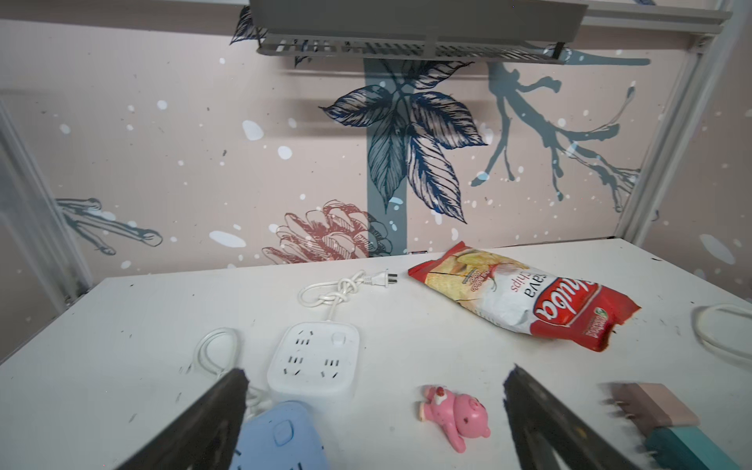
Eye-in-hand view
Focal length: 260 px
[request] Which is nearer the left edge of the frame, the white socket cube at (316, 357) or the pink toy at (455, 420)?
[reply] The white socket cube
[request] If this image were projected onto a thin screen and watched from behind the screen, would the pink toy at (455, 420) appear to the right or left of the blue socket cube at (281, 439)?
[reply] Left
